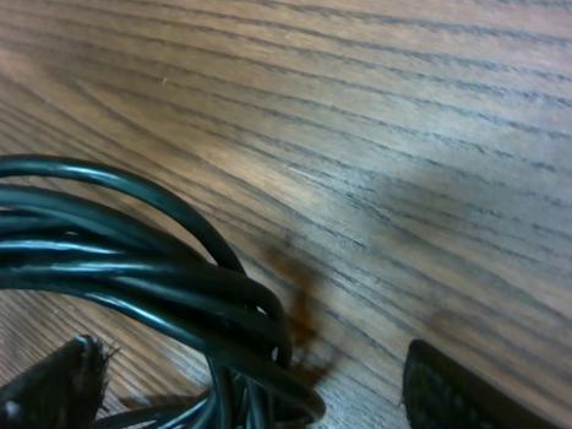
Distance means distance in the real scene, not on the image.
How far is the spot at (123, 288) away from the spot at (466, 337)?
Answer:
3.8 inches
What depth would a depth sensor at the camera report for the spot at (425, 392)?
Answer:
About 3.3 inches.
Depth reading at the spot at (169, 372)?
Answer:
5.9 inches from the camera.
